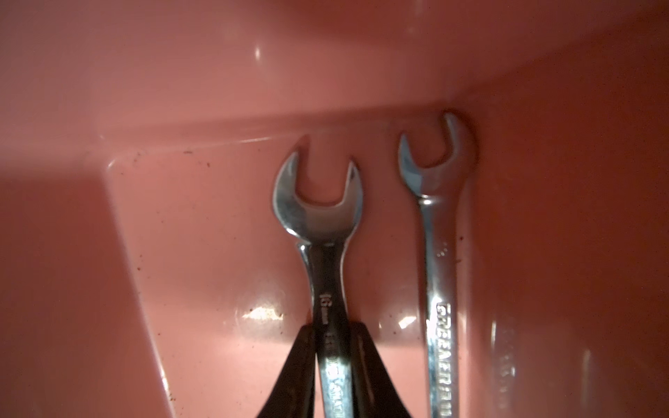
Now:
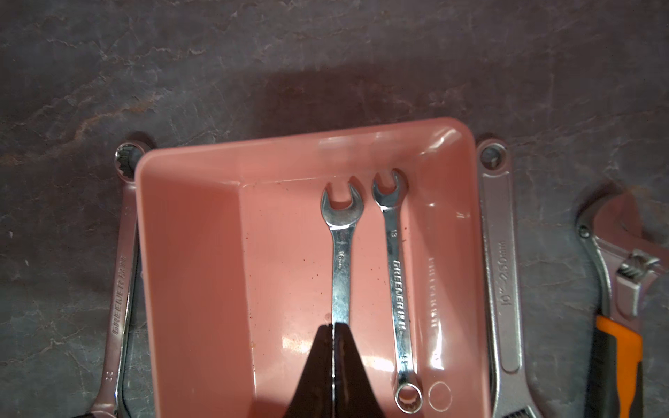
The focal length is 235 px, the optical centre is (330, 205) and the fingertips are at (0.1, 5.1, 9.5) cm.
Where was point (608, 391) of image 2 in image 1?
out of view
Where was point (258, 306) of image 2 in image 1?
[183, 382]
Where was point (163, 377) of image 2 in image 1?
out of view
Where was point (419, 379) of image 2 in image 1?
out of view
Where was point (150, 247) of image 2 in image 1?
out of view
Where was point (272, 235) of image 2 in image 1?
[185, 261]
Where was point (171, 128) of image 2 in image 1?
out of view
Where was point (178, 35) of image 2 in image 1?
out of view
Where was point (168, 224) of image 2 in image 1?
out of view
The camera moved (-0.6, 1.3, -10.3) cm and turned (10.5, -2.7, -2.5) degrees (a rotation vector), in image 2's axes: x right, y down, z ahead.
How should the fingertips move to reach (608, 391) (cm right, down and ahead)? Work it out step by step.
Same point in image 1: out of view, so can't triangulate
Estimated depth ≈ 16.5 cm
Right of the camera ≈ 19.6 cm
Down from the camera ≈ 12.2 cm
From the fingertips = (right, down, depth) - fingertips = (19.6, 12.2, 16.5) - (0.1, 5.1, 9.5) = (19.5, 7.1, 7.0) cm
Between the fingers? no
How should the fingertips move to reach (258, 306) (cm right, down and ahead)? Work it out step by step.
Same point in image 1: (183, 382)
Lens distortion: small
Corrected for the turn = (183, 382) rotated by (-10.5, 2.7, 2.5) degrees = (165, 446)
Parallax in y = 446 - 306 = 140 px
Pixels from centre = 446 - 205 = 241 px
Depth = (focal length * move down - pixels from centre * move ahead) / parallax = (235 * 1.3 - 241 * (-10.3)) / 140 = (305.5 - (-2482.3)) / 140 = 2787.8 / 140 = 19.9 cm
Right of the camera ≈ -6.1 cm
Down from the camera ≈ 8.0 cm
From the fingertips = (right, down, depth) - fingertips = (-6.1, 8.0, 19.9) - (0.1, 5.1, 9.5) = (-6.2, 2.9, 10.4) cm
Between the fingers? no
